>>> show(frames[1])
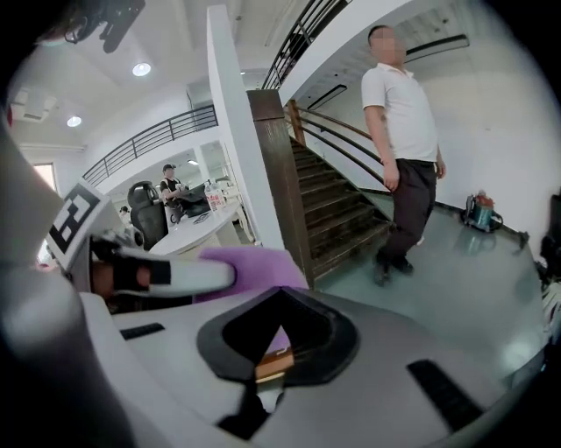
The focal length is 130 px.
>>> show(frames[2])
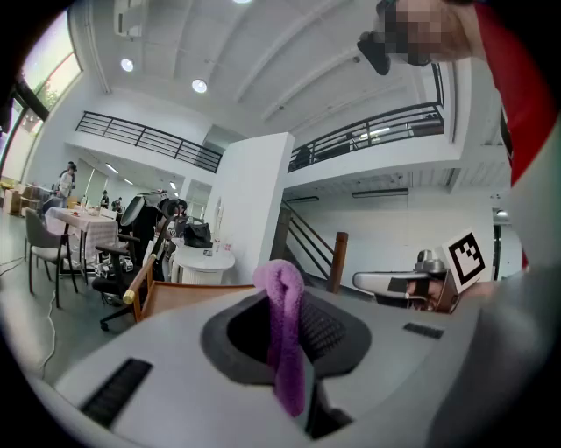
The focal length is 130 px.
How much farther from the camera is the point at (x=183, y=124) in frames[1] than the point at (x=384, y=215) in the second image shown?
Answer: 55.0 centimeters
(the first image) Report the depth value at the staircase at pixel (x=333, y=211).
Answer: roughly 137.9 centimeters
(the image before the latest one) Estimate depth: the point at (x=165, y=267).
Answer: roughly 7.7 centimeters
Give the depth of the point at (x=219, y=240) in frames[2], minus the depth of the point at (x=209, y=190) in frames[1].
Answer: 42.1 centimeters
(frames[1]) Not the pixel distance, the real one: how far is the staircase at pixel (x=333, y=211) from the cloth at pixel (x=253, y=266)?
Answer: roughly 139.5 centimeters
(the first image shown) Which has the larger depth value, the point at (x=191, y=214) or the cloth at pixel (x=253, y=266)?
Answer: the point at (x=191, y=214)
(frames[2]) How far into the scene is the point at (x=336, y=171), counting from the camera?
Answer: roughly 206.7 centimeters
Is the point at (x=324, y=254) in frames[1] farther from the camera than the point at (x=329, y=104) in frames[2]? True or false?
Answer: false
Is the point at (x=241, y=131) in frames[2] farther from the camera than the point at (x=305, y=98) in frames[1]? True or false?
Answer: true
